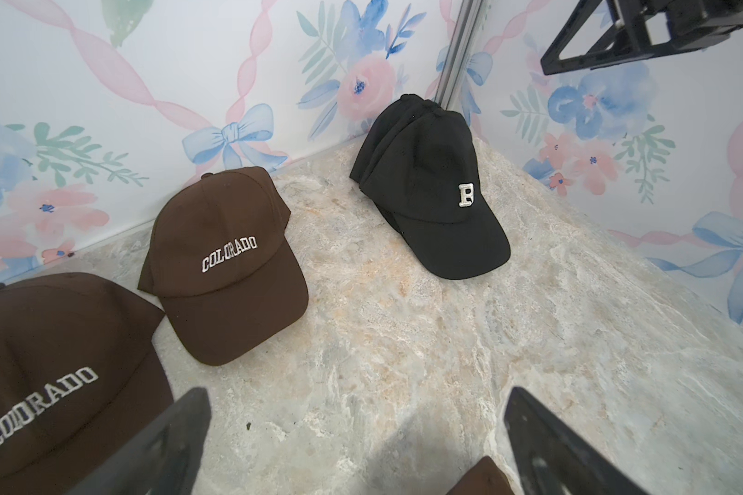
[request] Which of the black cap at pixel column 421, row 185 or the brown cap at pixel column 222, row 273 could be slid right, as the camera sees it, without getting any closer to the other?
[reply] the black cap
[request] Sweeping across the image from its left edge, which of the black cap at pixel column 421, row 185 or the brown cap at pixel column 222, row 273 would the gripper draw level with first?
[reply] the brown cap
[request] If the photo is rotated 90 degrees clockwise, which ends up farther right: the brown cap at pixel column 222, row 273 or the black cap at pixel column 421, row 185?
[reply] the black cap
